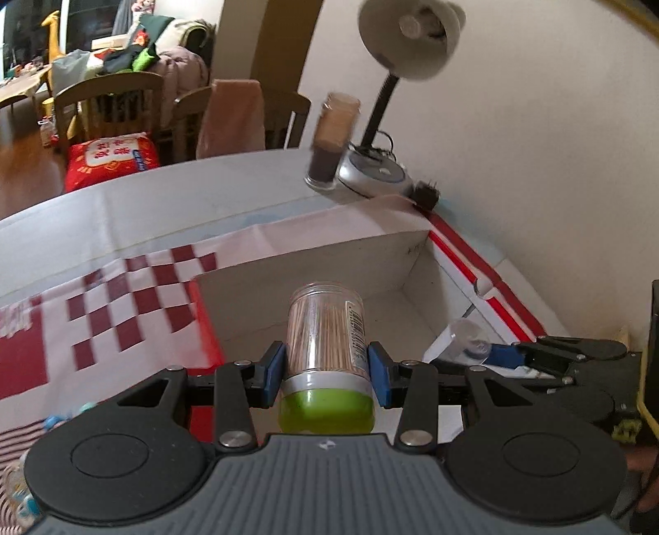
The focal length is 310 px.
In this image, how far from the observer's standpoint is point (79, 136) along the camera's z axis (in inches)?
46.39

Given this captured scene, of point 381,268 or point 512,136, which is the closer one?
point 381,268

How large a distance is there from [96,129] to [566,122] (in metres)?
1.907

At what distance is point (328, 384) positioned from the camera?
0.387 ft

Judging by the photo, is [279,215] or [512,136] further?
[512,136]

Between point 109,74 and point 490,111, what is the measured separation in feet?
4.011

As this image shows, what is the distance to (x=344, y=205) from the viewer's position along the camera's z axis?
53.7cm

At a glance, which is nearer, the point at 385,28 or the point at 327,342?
the point at 327,342

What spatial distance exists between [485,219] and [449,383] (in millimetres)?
688

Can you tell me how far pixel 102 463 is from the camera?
0.139ft

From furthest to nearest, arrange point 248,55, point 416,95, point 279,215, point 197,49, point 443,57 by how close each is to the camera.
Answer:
1. point 248,55
2. point 197,49
3. point 416,95
4. point 279,215
5. point 443,57

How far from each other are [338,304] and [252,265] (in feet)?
0.427

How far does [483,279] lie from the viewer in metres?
0.507

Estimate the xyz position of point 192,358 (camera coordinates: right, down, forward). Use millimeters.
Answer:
(-137, 87, 289)

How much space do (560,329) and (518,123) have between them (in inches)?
17.57

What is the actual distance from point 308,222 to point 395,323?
0.209 metres

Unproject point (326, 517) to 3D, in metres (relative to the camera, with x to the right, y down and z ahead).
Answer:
(0.000, 0.041, 0.040)

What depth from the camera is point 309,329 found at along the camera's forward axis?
0.141 m

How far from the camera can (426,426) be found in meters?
0.063

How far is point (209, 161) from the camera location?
52.9cm

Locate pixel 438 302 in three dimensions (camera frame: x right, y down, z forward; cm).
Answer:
(14.1, 3.6, 37.0)

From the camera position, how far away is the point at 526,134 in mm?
508

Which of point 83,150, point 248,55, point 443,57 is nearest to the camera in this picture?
point 443,57
